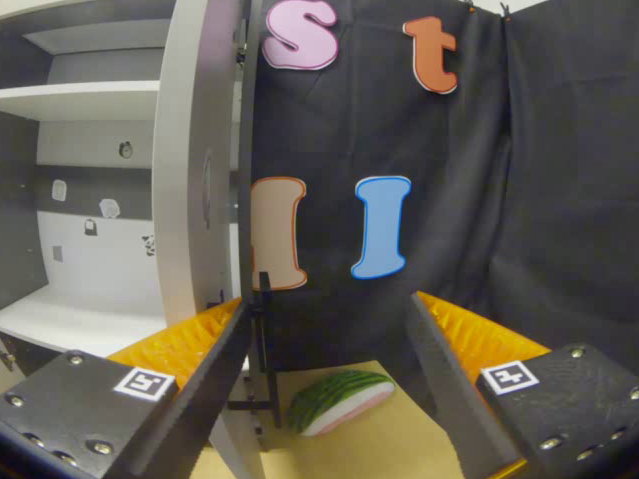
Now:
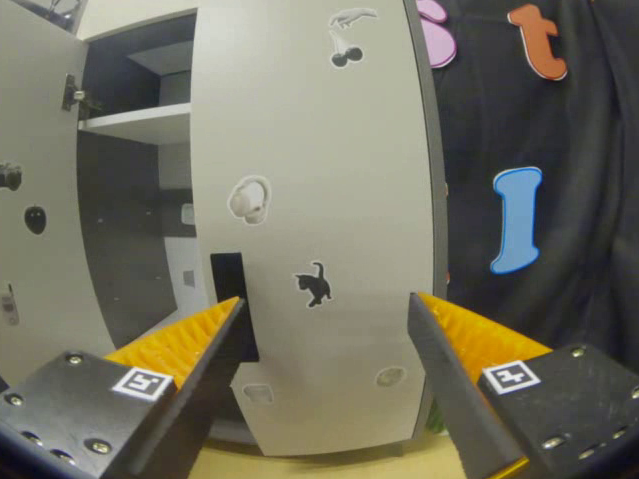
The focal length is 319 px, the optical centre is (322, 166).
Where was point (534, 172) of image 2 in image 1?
[402, 182]
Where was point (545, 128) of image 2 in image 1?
[421, 139]
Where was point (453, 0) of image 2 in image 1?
[348, 5]
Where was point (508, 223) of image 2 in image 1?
[370, 229]
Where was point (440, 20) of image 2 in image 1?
[328, 24]
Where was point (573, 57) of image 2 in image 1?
[467, 73]
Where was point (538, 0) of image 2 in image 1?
[444, 14]
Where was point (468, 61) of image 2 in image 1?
[348, 66]
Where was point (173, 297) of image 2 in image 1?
[44, 271]
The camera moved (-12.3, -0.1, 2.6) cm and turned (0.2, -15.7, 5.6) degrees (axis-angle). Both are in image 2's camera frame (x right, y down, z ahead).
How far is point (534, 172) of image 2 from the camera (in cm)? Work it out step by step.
Same point in image 1: (402, 182)
Lens distortion: too large to triangulate
Depth by eye ≈ 69.3 cm
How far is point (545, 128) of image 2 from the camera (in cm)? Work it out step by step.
Same point in image 1: (421, 139)
Lens distortion: too large to triangulate
Depth by eye ≈ 68.6 cm
